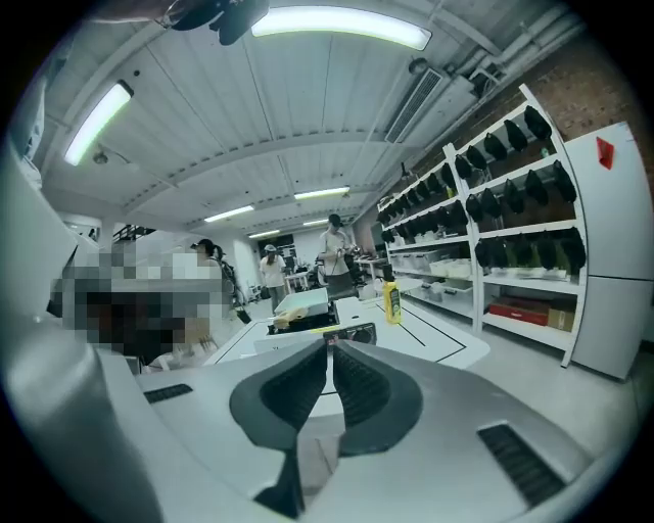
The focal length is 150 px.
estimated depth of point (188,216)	339 centimeters
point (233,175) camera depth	254 centimeters
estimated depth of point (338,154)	274 centimeters
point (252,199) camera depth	387 centimeters
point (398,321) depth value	51 centimeters
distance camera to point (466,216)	124 centimeters
